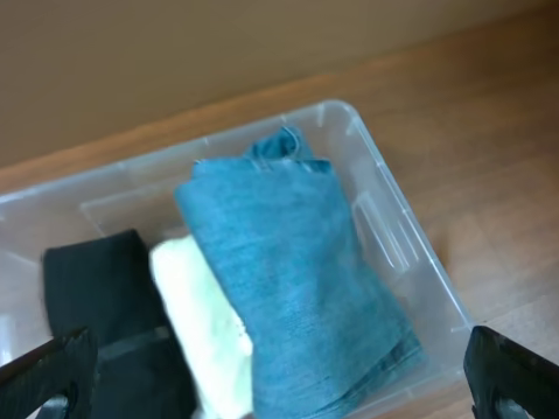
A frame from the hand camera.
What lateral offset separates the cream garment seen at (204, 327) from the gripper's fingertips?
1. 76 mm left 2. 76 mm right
1.

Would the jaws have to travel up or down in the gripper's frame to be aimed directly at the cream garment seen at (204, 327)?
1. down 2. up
1.

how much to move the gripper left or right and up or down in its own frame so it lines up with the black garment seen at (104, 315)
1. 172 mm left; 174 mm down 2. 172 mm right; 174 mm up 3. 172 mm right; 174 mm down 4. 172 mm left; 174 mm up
1.

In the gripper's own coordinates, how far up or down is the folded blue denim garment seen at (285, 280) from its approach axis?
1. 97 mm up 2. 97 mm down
2.

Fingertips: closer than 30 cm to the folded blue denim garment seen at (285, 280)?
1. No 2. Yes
2.

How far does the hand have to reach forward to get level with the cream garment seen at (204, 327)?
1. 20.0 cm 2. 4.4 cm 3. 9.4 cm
1.

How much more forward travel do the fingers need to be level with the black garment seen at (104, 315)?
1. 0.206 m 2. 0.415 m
1.

